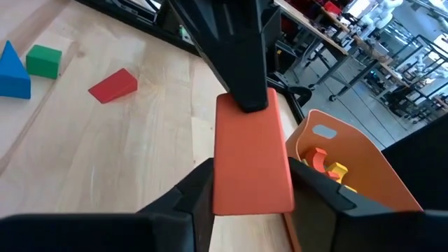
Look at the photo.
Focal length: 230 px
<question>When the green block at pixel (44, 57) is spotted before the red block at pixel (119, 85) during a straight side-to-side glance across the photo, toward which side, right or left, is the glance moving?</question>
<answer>right</answer>
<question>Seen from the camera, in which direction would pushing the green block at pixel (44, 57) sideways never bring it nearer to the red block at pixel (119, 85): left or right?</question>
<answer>left</answer>
